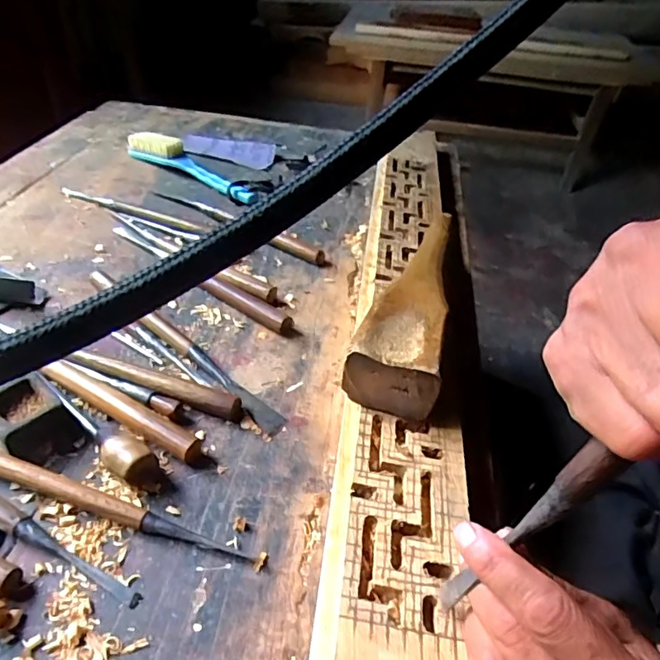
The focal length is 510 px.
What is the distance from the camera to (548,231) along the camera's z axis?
1810mm

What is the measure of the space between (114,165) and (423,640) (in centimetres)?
68.9

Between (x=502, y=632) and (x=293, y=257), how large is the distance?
428 mm

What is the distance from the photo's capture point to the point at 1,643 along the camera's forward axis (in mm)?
247

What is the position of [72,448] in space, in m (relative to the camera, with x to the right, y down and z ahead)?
(-0.182, 0.083, 0.346)

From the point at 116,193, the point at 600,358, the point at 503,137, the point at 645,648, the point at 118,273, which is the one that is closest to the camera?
the point at 600,358

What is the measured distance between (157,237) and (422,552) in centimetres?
43.5

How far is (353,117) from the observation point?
105.23 inches

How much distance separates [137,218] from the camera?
592 mm

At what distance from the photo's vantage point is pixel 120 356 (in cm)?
42.6

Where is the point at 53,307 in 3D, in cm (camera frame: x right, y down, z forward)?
(-25.6, -2.0, 46.6)

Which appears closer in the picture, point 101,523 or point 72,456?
point 101,523

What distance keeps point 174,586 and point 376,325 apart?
211 millimetres

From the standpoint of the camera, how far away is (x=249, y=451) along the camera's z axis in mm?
357

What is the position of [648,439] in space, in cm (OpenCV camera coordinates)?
(9.8, 3.4, 16.1)

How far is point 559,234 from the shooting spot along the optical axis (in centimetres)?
178.6

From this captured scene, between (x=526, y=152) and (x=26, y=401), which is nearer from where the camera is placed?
(x=26, y=401)

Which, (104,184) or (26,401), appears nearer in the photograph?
(26,401)

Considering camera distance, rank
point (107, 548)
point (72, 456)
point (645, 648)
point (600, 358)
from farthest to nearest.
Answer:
point (72, 456) → point (107, 548) → point (645, 648) → point (600, 358)

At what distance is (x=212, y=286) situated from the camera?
502 mm

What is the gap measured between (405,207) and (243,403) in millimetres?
353

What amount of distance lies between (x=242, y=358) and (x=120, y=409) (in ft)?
0.37

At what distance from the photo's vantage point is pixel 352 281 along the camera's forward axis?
548mm
